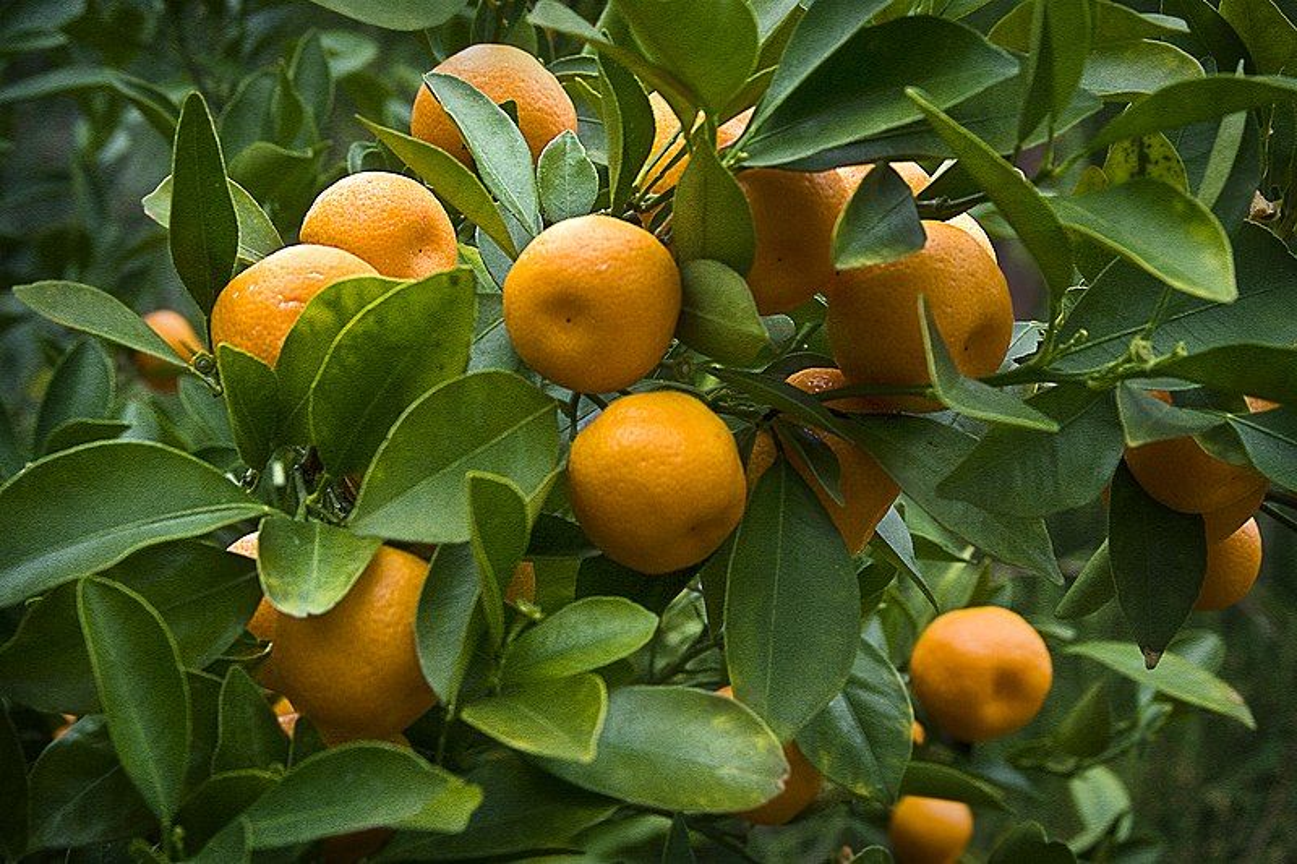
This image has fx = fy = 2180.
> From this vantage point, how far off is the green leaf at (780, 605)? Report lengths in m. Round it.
0.58
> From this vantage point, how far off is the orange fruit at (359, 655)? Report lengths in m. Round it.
0.55
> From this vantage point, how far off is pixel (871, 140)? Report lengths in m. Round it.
0.57
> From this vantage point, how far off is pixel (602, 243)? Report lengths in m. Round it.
0.56
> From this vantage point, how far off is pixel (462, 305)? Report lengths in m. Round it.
0.56
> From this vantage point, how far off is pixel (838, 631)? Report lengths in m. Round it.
0.58
